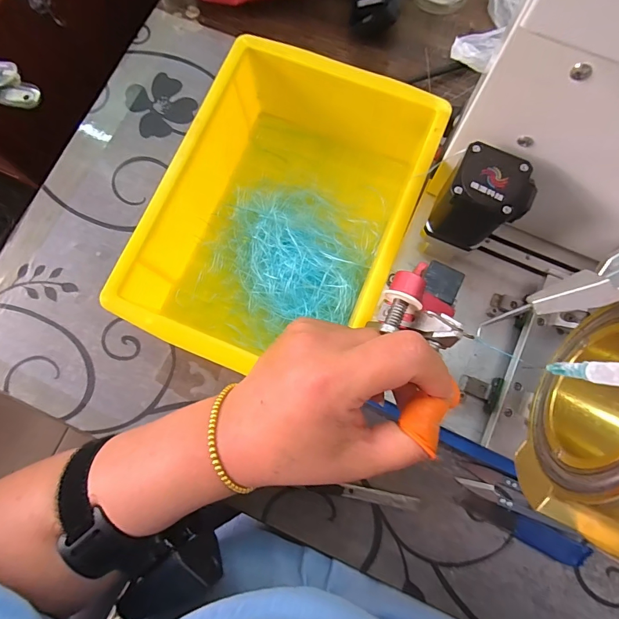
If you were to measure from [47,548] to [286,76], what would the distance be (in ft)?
1.241

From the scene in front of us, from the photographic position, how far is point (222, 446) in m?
0.197

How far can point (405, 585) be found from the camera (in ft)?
0.935

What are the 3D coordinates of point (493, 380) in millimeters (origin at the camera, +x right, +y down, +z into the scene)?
(142, 54, 289)

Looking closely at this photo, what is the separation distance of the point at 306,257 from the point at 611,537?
0.776ft

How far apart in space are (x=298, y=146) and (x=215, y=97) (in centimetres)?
9.6

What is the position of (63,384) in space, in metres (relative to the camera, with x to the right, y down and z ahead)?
(-0.210, 0.064, 0.321)

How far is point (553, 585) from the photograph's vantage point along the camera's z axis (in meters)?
0.284

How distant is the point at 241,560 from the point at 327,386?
23.2 cm

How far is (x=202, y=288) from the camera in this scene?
0.327 m

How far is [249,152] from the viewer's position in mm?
360

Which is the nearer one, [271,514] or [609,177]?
[609,177]

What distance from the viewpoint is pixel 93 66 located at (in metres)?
0.480

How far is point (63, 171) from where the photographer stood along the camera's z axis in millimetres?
360

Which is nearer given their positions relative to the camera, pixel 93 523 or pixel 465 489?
pixel 93 523

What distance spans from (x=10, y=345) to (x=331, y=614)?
32.5cm

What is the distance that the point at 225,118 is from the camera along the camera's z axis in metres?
0.310

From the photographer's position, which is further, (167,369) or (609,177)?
(167,369)

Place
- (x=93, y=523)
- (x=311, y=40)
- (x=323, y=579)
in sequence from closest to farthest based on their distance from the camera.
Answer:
(x=93, y=523), (x=323, y=579), (x=311, y=40)

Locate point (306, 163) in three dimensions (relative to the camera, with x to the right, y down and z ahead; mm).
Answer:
(-3, -140, 360)

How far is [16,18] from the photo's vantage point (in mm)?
365

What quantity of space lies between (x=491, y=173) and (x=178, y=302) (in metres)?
0.256

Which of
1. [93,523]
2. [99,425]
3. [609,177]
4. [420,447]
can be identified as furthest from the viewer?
[99,425]
